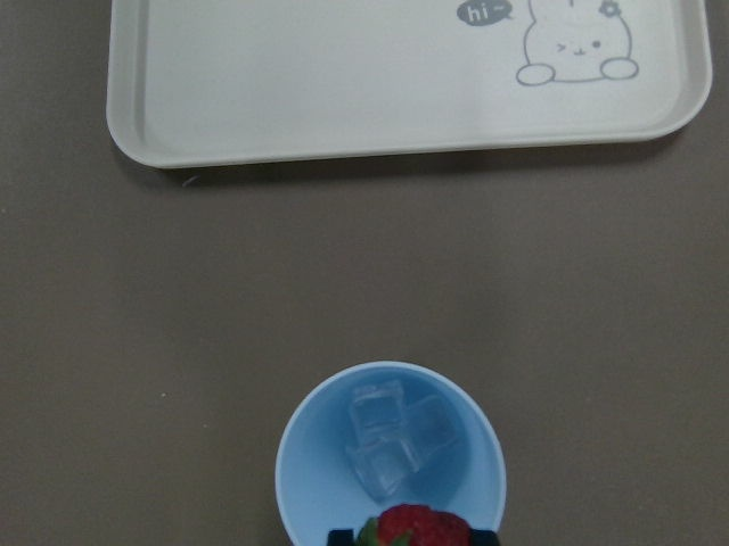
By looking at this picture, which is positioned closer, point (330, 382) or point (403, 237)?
point (330, 382)

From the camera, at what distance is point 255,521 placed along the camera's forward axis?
0.851 ft

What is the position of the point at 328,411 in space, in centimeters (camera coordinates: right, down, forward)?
(-1.5, 5.7, 21.3)

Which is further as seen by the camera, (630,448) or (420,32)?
(420,32)

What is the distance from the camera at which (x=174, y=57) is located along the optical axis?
0.30 m

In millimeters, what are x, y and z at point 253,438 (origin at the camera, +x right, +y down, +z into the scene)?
(-57, 84, 265)

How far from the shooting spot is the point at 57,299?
286mm

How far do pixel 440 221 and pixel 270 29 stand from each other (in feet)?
0.47

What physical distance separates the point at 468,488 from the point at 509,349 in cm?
7.2

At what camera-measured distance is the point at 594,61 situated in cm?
26.8

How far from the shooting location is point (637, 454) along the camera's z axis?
9.59 inches

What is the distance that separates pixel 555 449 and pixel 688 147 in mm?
161

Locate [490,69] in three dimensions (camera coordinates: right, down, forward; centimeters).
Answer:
(6.5, -10.5, 27.4)

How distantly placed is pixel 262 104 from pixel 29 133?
5.47 inches

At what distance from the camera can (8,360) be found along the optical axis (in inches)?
11.23

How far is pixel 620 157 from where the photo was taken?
0.26 metres

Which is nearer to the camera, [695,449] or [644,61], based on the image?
[695,449]

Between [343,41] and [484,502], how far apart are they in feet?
0.77

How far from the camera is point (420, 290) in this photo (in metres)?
0.27

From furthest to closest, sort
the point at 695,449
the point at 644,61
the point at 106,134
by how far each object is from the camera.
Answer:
the point at 106,134
the point at 644,61
the point at 695,449

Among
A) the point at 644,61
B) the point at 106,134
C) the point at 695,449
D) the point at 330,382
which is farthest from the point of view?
the point at 106,134

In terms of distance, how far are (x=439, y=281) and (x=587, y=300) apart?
72 millimetres

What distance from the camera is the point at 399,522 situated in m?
0.14
